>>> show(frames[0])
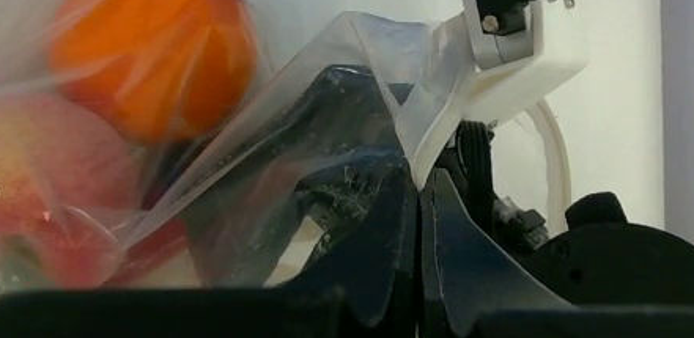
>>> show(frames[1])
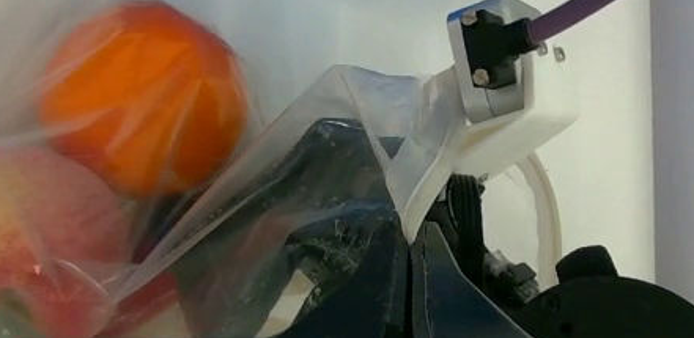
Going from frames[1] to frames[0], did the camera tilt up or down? down
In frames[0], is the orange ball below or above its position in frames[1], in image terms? above
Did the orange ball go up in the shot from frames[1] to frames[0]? yes
